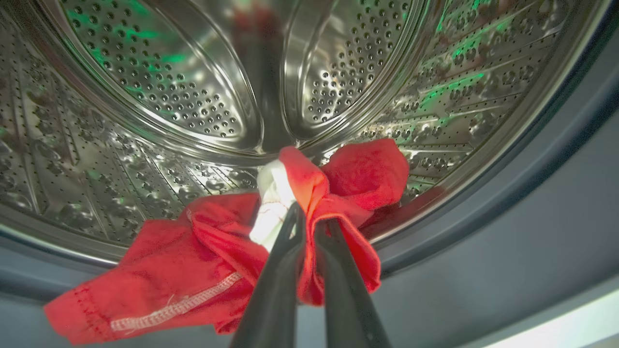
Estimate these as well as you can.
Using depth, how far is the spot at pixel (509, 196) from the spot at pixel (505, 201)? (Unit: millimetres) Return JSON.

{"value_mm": 4}

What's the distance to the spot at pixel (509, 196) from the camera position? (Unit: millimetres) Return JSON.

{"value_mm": 138}

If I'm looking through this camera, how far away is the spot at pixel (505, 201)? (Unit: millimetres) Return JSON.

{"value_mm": 140}

